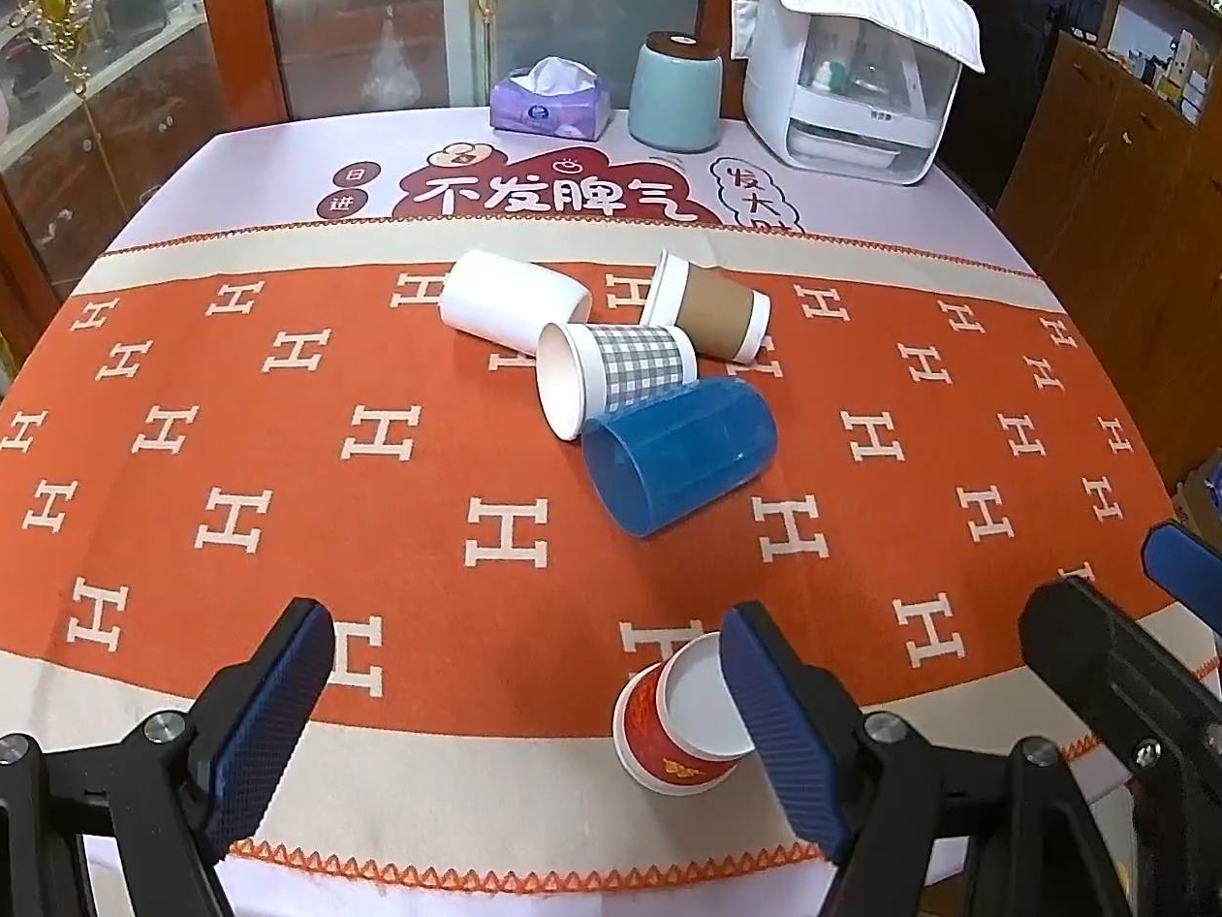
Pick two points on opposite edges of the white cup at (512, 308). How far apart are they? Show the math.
Real span ~ 6.4 cm
Edge pixels: (500, 346), (528, 263)
Span in pixels = sqrt((528 - 500)**2 + (346 - 263)**2) = 88 px
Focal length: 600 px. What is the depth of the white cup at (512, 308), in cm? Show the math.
Distance from the camera = focal length * real span / span in pixels = 600 * 6.4 / 88 = 43.6 cm
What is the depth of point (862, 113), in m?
0.58
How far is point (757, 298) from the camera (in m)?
0.41
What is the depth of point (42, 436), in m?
0.39
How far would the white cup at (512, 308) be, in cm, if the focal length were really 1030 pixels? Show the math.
Distance from the camera = focal length * real span / span in pixels = 1030 * 6.4 / 88 = 74.9 cm
